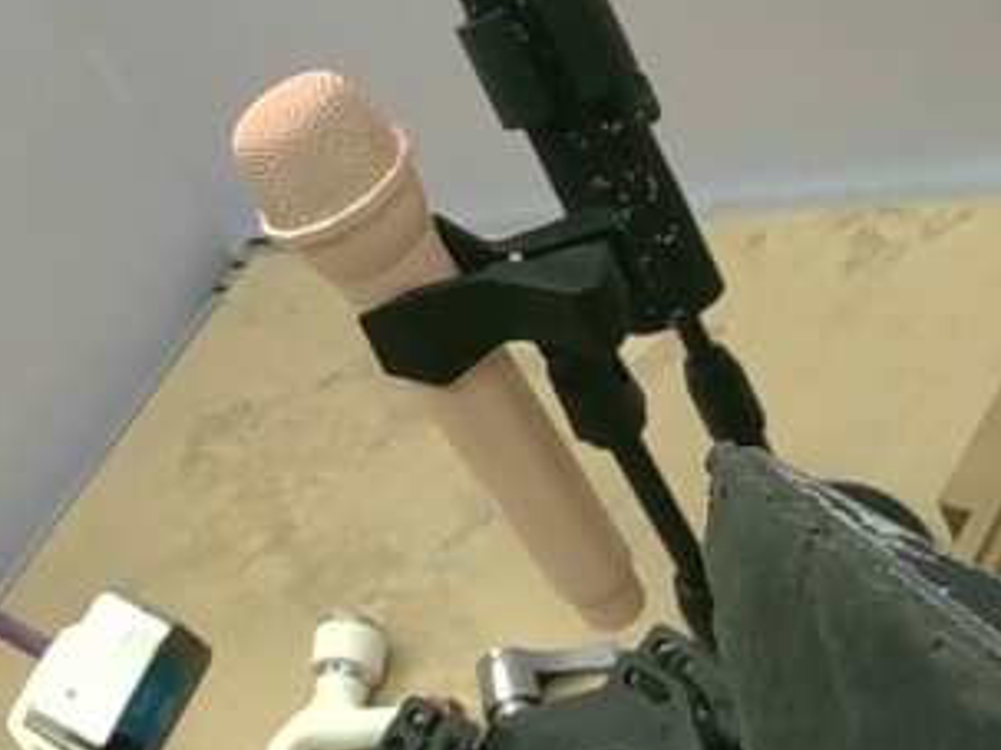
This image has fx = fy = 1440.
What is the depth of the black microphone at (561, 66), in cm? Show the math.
True span ≈ 4.6 cm
Edge pixels: (491, 100), (622, 37)
Span in the image = √((622 − 491)² + (100 − 37)²) = 145 px
Depth = focal length × true span ÷ span in the image = 1440 × 4.6 ÷ 145 = 45.7 cm
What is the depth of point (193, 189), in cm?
121.8
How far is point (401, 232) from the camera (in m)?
0.418
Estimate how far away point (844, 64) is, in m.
0.818
